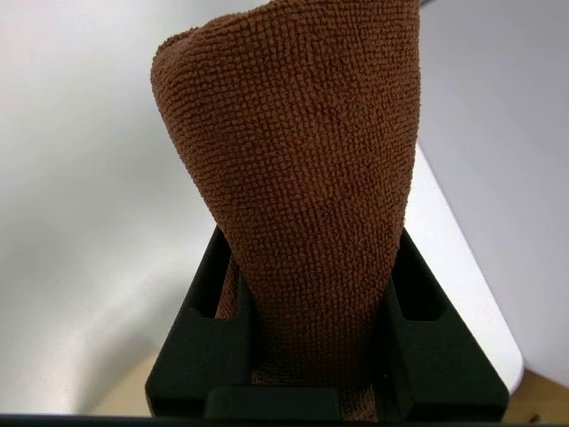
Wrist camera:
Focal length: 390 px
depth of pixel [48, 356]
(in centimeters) 25.7 cm
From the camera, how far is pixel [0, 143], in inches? 9.5 in
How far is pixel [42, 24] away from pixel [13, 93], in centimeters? 5.1 cm
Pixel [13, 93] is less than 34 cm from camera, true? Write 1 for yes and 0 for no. 1
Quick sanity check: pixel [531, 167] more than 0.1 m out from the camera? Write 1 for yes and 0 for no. 1
